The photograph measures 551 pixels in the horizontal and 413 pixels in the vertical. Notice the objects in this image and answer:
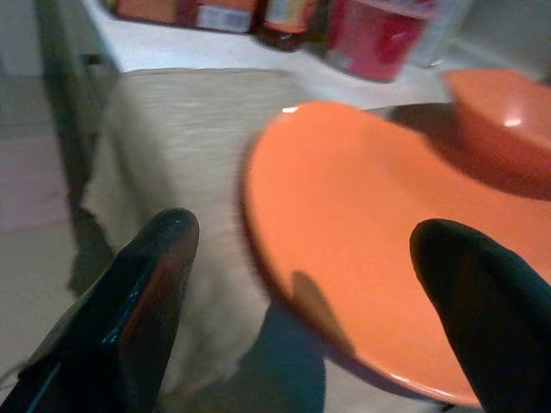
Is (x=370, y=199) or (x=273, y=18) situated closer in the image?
(x=370, y=199)

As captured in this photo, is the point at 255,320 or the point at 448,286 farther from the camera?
the point at 255,320

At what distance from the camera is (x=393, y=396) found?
14.3 centimetres

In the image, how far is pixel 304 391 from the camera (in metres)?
0.138

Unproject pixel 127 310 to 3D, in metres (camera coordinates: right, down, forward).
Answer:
(-0.026, 0.018, 0.061)

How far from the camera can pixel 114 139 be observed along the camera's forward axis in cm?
29.9

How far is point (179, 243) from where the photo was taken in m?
0.086

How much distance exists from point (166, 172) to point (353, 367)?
0.509 ft

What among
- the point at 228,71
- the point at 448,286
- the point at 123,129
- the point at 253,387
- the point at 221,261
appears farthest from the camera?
the point at 228,71

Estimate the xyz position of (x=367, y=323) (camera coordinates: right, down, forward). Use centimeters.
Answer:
(3.8, 5.0, 15.1)

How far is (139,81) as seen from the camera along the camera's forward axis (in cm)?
29.1

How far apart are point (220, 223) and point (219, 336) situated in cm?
5.9

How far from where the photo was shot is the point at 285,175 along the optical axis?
0.705 ft

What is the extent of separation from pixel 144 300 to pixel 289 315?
0.102m

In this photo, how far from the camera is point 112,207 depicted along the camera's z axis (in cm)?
32.0

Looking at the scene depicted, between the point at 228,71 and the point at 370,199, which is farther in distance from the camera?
the point at 228,71

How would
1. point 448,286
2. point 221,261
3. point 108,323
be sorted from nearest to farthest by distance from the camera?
point 108,323
point 448,286
point 221,261

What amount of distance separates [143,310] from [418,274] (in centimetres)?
7.4

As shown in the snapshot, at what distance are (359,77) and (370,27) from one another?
60 millimetres

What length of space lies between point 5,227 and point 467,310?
1.169 metres

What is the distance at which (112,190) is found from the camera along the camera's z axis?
317 millimetres

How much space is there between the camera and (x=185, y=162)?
8.91 inches

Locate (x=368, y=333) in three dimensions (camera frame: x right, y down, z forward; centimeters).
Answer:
(3.7, 5.2, 14.7)
